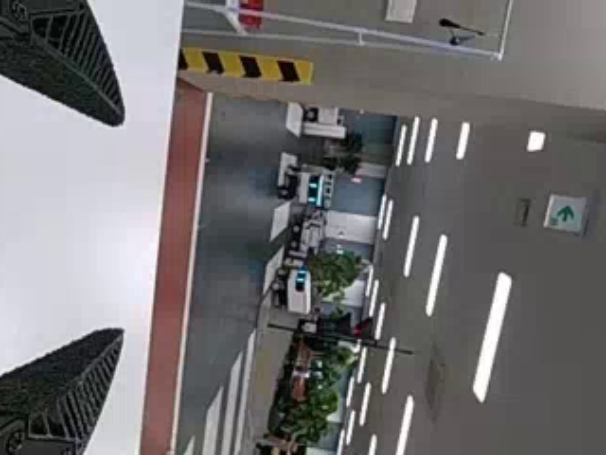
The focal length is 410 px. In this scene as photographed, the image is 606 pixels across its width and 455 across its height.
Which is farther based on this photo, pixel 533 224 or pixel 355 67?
pixel 533 224

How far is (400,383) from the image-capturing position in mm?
7598

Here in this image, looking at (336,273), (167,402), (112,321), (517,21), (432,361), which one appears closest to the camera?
(112,321)

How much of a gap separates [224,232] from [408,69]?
259.1 cm

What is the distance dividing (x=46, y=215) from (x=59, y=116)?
78mm

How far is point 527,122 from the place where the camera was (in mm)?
2282

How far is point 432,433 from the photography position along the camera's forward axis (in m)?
5.327

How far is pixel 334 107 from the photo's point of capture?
2.642m

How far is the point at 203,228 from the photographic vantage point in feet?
11.049

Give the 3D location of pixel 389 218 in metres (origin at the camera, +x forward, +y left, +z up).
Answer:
(10.361, -2.145, 0.212)

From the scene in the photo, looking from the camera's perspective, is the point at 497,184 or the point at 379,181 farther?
the point at 379,181

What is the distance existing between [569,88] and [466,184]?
4.017 meters

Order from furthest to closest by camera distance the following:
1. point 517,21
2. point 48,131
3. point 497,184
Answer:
point 497,184 → point 517,21 → point 48,131

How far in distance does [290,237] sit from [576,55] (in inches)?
311.70

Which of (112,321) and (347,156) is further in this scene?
(347,156)

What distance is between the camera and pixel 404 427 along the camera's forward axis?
662.9cm

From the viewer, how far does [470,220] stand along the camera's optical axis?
207.92 inches

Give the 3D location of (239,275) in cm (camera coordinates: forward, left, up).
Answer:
(493.0, 76.7, -58.3)

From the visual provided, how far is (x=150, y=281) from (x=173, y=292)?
2600mm

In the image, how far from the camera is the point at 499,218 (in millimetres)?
4364

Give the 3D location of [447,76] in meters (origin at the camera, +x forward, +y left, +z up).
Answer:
(1.879, -0.656, 0.684)

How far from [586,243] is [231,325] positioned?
3.645m

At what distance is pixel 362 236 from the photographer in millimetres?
11348
